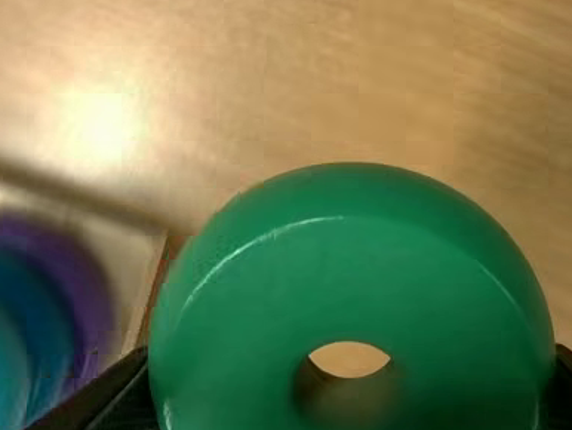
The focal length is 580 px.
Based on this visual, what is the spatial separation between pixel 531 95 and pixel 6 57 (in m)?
0.198

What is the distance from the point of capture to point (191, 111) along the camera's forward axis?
0.220 m

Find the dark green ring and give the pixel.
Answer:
[353, 261]

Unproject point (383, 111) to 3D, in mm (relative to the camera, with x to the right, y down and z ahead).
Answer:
(36, -38, 210)

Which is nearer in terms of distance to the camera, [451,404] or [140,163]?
[451,404]

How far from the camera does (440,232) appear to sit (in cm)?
7.4

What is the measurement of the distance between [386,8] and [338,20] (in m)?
0.018

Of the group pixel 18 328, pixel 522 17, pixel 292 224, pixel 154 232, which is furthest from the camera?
pixel 154 232

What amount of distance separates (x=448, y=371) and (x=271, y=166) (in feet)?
0.486

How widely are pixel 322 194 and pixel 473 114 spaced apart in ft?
0.486

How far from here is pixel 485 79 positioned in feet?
0.664

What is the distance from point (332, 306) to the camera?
0.077 m

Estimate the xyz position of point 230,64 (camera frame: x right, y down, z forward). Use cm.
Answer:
(-2.0, -5.6, 21.4)

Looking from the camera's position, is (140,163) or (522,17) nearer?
(522,17)

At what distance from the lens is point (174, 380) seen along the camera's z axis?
0.083m

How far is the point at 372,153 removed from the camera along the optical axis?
214 millimetres

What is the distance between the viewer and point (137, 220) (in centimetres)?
23.1

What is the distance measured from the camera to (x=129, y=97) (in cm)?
22.2
